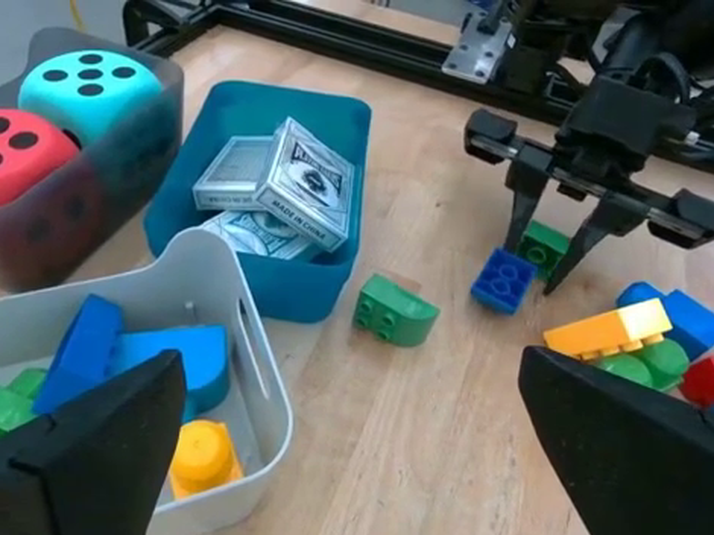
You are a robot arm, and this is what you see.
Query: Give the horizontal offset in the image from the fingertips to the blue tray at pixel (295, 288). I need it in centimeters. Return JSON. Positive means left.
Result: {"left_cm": 1.6}
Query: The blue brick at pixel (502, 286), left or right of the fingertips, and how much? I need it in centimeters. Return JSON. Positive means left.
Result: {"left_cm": -12.3}
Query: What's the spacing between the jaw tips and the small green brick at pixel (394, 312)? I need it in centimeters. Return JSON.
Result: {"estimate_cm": 20.0}
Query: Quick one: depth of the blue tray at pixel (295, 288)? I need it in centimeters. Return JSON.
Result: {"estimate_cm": 29.6}
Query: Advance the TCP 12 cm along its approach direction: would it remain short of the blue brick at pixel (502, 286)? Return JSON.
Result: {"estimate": true}
